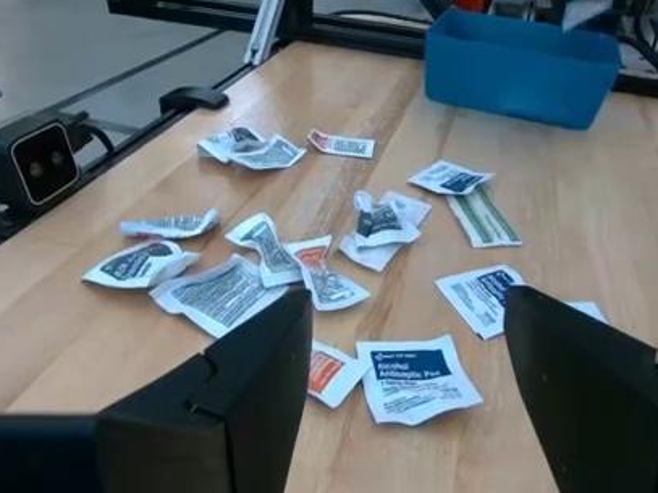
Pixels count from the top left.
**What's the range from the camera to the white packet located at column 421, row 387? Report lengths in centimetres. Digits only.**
24.2

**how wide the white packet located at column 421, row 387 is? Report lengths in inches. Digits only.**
1.9

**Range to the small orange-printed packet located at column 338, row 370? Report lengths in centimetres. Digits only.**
24.6

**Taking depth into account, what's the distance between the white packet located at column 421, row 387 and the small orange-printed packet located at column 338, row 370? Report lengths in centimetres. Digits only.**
3.9

